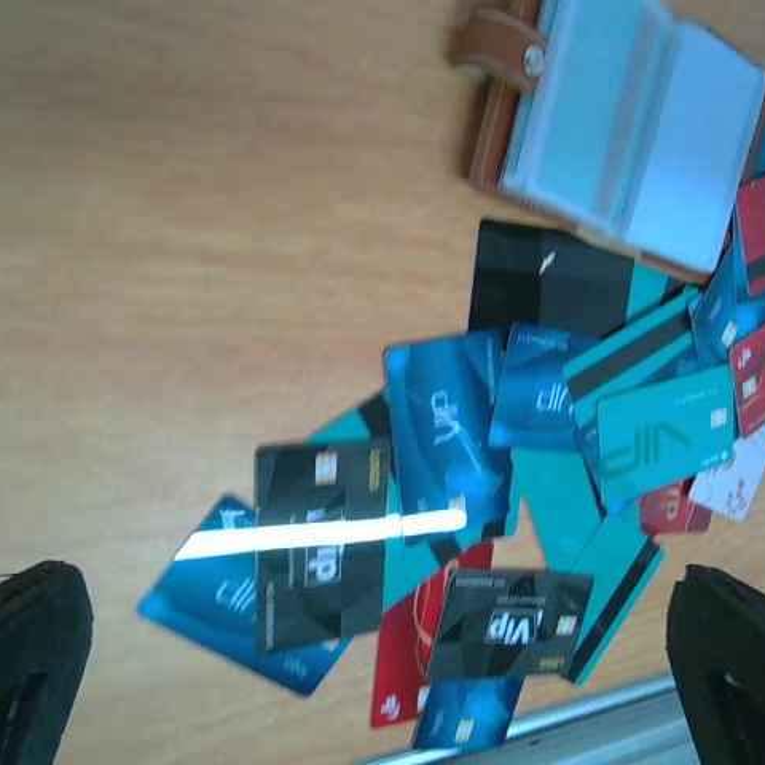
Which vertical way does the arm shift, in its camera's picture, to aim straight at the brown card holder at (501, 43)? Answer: Up
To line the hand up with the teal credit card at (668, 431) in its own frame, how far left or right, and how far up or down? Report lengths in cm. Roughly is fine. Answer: Right 14 cm, then down 8 cm
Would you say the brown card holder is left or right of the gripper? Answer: Right
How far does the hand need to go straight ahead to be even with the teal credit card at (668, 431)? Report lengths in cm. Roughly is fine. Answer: 19 cm
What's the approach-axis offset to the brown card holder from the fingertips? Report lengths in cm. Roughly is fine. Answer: 18 cm
